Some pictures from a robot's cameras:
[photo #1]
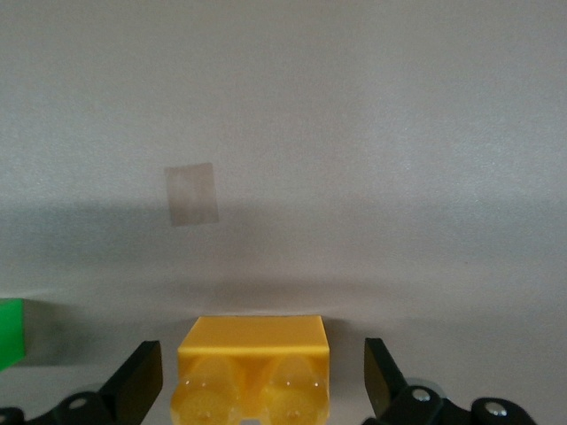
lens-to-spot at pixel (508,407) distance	3.7 inches
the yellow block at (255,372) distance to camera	5.5 inches
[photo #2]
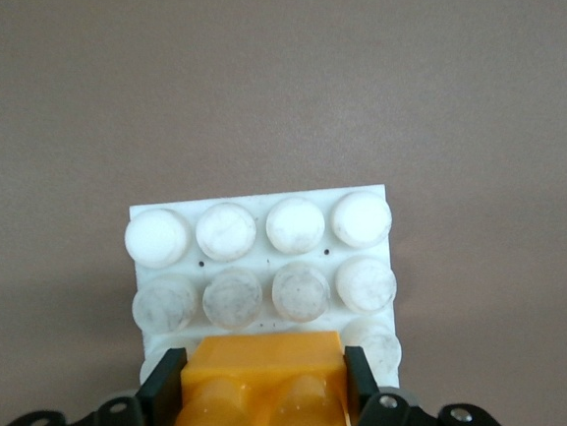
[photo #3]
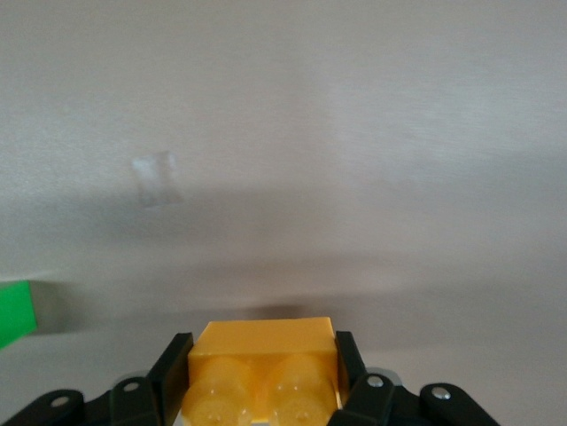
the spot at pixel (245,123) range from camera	7.4 inches
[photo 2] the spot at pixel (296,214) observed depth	6.9 inches
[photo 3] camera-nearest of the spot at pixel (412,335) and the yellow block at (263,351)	The yellow block at (263,351)
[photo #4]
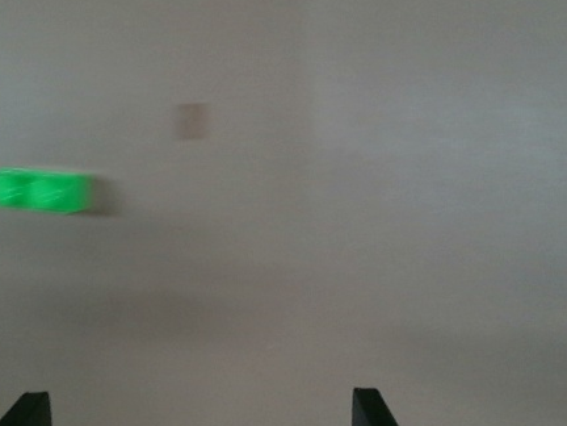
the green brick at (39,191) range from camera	14.8 inches
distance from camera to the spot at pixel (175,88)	16.4 inches
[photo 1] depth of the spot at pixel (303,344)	5.7 inches
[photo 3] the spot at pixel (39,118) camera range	7.5 inches
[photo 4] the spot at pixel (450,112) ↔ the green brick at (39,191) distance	13.1 inches
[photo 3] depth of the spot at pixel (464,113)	7.3 inches
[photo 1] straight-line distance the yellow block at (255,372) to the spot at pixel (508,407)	3.5 inches
